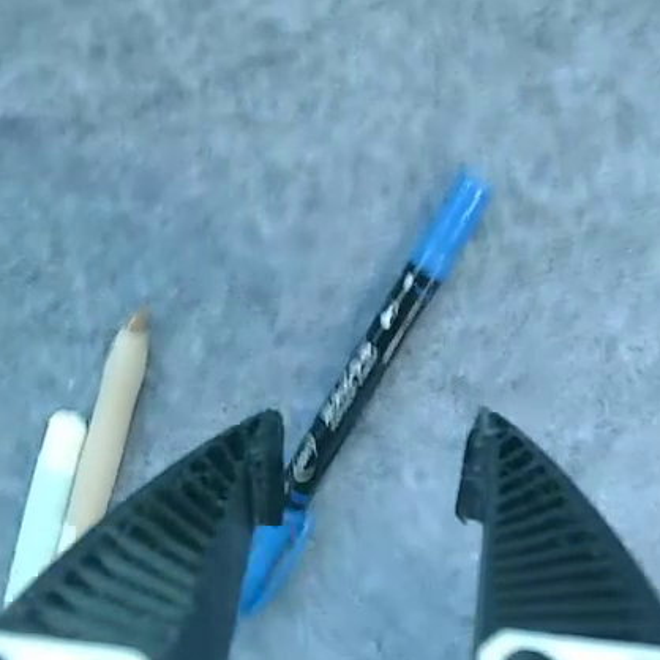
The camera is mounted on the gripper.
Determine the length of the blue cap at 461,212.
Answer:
About 1.0 in
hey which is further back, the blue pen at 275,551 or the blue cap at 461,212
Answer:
The blue pen
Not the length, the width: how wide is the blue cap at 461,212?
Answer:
About 0.4 in
